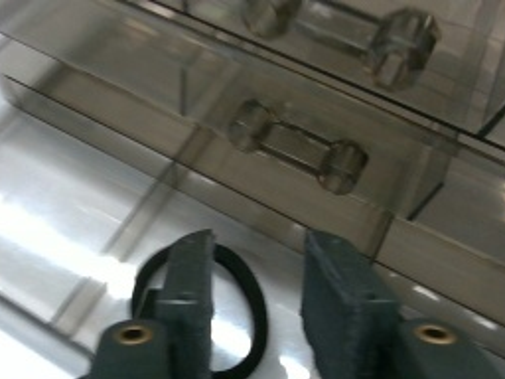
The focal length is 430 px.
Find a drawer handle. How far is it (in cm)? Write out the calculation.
Pixel: (332, 160)
Opposite edges: (236, 118), (360, 175)
Size in pixels = sqrt((360 - 236)^2 + (175 - 118)^2) = 136 px
Actual size ≈ 3.4 cm
Depth = focal length * actual size / size in pixels = 430 * 3.4 / 136 = 10.8 cm
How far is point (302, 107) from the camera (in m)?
0.105
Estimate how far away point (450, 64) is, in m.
0.080
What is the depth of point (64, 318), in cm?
13.7
